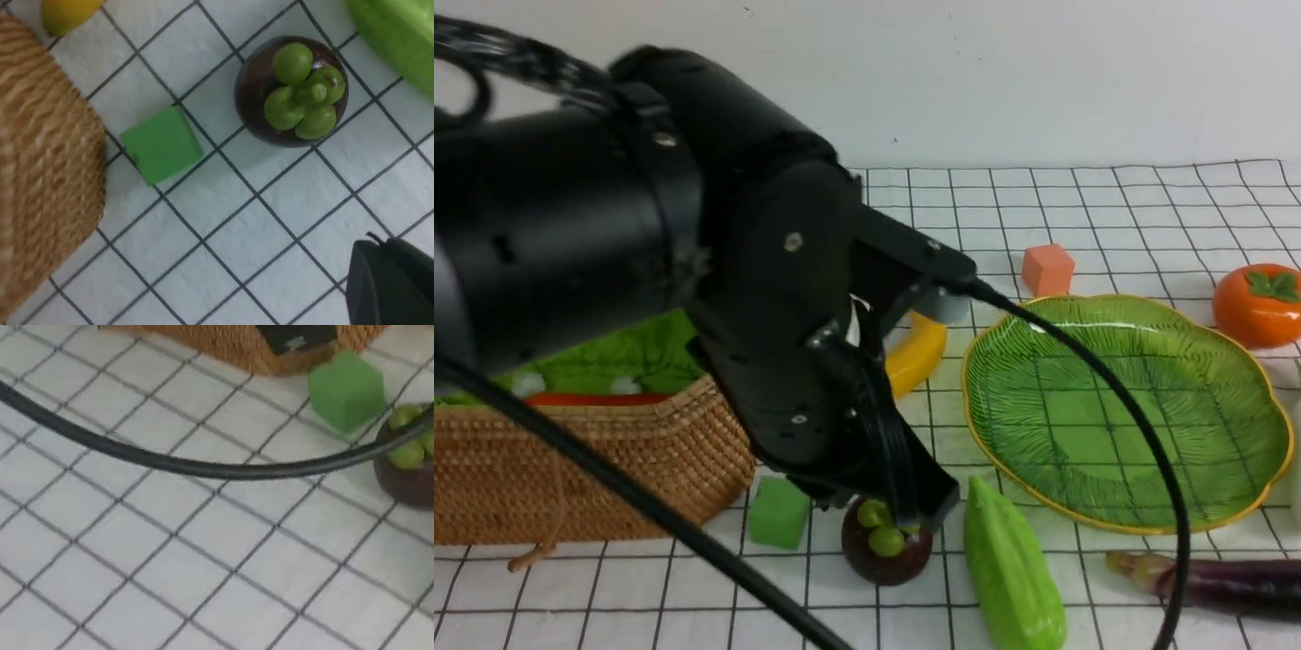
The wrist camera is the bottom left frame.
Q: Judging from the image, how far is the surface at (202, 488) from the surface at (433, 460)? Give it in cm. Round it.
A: 15 cm
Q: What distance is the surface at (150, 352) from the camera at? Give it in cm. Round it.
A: 71 cm
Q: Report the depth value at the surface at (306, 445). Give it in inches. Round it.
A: 24 in
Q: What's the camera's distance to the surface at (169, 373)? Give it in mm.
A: 688 mm
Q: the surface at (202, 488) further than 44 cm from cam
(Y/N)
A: Y
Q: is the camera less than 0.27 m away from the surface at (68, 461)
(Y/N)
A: N
